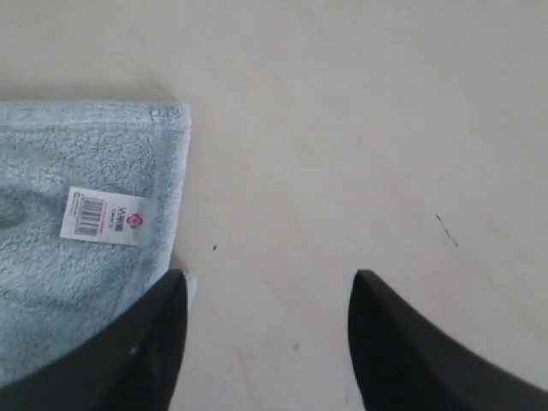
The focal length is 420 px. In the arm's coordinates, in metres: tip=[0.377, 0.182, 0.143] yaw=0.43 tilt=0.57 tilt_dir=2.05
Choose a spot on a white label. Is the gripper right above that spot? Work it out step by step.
White label: at (98, 216)
Going straight down, the gripper lands at: (272, 289)
Offset right in the picture ≈ -0.110 m
Offset up in the picture ≈ 0.043 m
Picture right, in the arm's axes = (cos(yaw), sin(yaw)) = (cos(0.43), sin(0.43)) = (0.909, 0.417)
Picture up, in the arm's axes = (-sin(yaw), cos(yaw)) = (-0.417, 0.909)
Move = offset right × picture right + offset up × picture up = -0.110 × (0.909, 0.417) + 0.043 × (-0.417, 0.909) = (-0.118, -0.007) m
Target = tip + move = (0.377, 0.182) + (-0.118, -0.007) = (0.259, 0.175) m
Length of the move = √((-0.118)² + (-0.007)²) = 0.118 m
Lined up (within 0.02 m)? 0.118 ≥ 0.02, so no
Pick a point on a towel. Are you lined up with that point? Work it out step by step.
Towel: at (65, 287)
Going straight down, the gripper lands at: (272, 289)
Offset right in the picture ≈ -0.124 m
Offset up in the picture ≈ 0.000 m
Picture right, in the arm's axes = (cos(yaw), sin(yaw)) = (cos(0.43), sin(0.43)) = (0.909, 0.417)
Picture up, in the arm's axes = (-sin(yaw), cos(yaw)) = (-0.417, 0.909)
Move = offset right × picture right + offset up × picture up = -0.124 × (0.909, 0.417) + 0.000 × (-0.417, 0.909) = (-0.113, -0.052) m
Target = tip + move = (0.377, 0.182) + (-0.113, -0.052) = (0.264, 0.130) m
Length of the move = √((-0.113)² + (-0.052)²) = 0.124 m
Lined up (within 0.02 m)? 0.124 ≥ 0.02, so no
